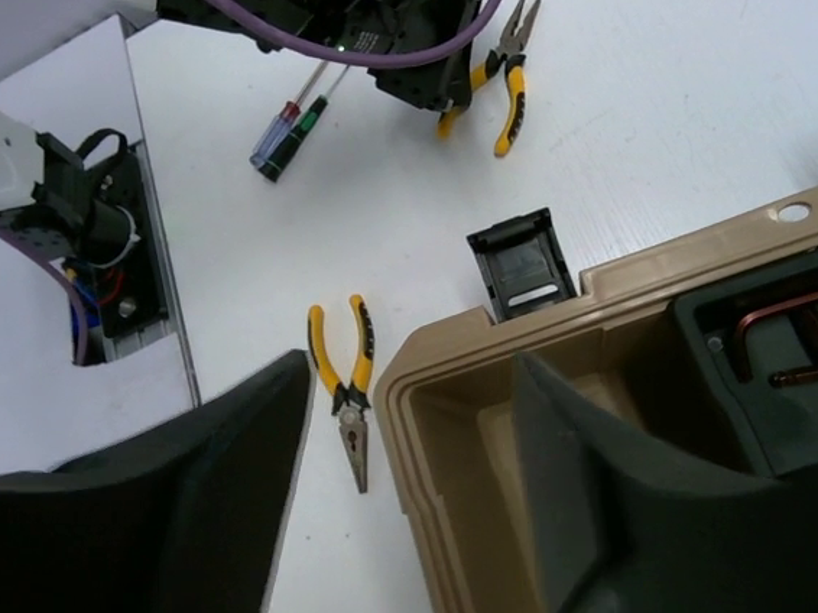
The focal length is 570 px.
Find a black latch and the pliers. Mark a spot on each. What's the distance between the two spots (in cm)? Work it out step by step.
Black latch: at (519, 259), depth: about 33.1 cm
Pliers: at (507, 54), depth: about 51.2 cm
Difference in the image plane: about 20.0 cm
Depth difference = 51.2 - 33.1 = 18.1 cm
Total distance = sqrt(difference in the image plane^2 + depth difference^2) = sqrt(20.0^2 + 18.1^2) = 27.0 cm
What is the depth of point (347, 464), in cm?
46.6
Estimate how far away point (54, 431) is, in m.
0.551
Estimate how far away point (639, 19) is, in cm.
49.7
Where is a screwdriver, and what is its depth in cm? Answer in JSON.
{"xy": [282, 122], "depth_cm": 56.0}
